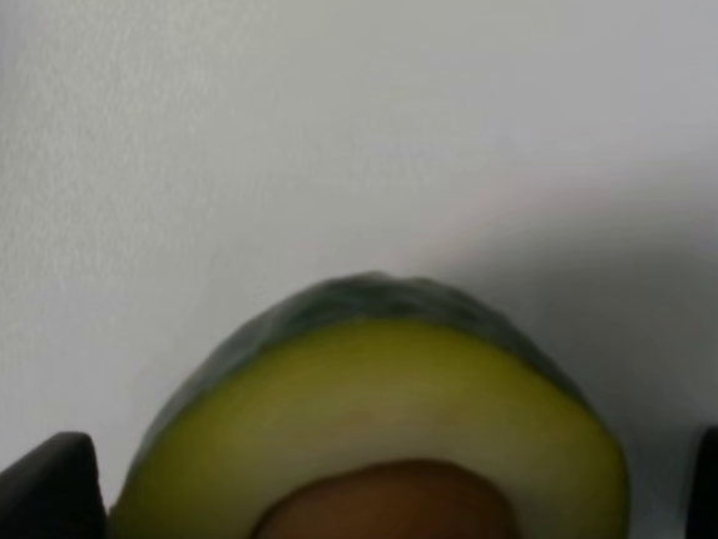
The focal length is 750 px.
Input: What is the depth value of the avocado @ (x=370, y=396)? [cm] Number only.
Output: 8.1
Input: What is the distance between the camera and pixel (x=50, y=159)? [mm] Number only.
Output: 120
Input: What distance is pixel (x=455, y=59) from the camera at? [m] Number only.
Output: 0.107
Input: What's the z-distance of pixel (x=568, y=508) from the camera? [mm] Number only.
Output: 86
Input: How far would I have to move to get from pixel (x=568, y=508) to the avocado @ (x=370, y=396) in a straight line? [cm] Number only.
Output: 2.7
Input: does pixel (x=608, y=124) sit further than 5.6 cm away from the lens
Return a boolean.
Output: True
